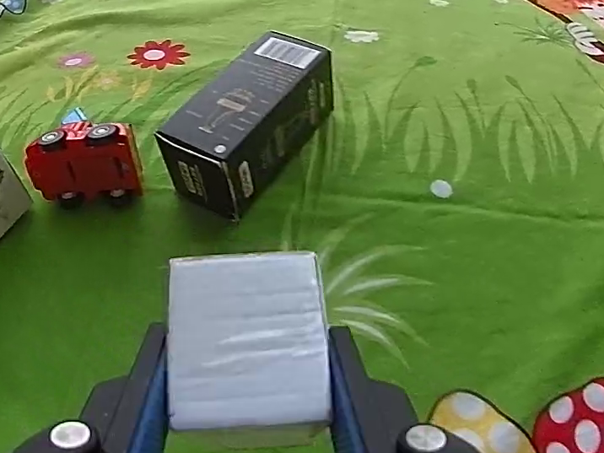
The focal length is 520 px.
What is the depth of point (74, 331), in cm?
20.1
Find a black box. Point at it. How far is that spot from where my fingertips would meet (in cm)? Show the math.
Where the fingertips would meet: at (255, 345), depth ≈ 12.9 cm
Black box: at (250, 121), depth ≈ 20.8 cm
Forward = object depth − fingertip depth = 20.8 − 12.9 = 7.9 cm
Right of the fingertips ≈ -0.2 cm
Down from the fingertips ≈ -6.9 cm
Total distance = √(forward² + right² + down²) = √(7.9² + (-0.2)² + (-6.9)²) = 10.5 cm
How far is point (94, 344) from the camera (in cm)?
19.7
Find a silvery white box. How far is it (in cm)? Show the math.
Pixel: (250, 380)
Opposite edges: (167, 352), (327, 347)
Size in the image = √((327 − 167)² + (352 − 347)²) = 160 px
Physical size ≈ 3.3 cm
Distance from the camera = focal length × physical size ÷ size in the image = 520 × 3.3 ÷ 160 = 10.7 cm
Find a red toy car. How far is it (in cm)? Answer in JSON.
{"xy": [81, 159], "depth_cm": 22.7}
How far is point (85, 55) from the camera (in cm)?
32.5
